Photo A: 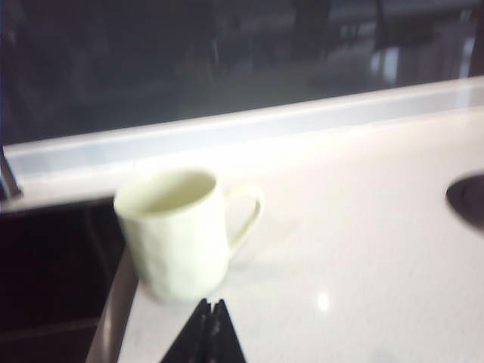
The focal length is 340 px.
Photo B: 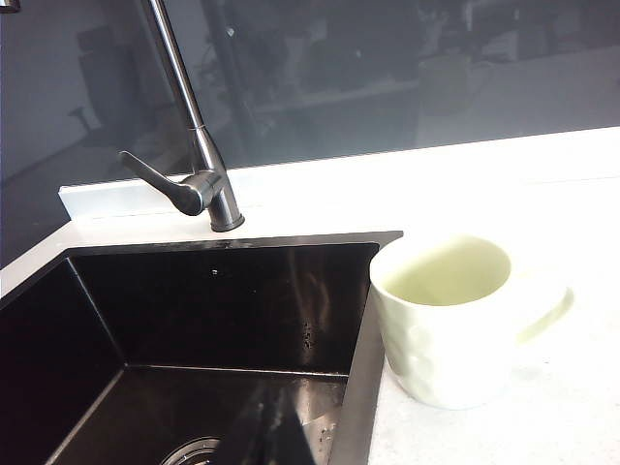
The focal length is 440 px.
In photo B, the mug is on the right.
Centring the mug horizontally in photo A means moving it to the right.
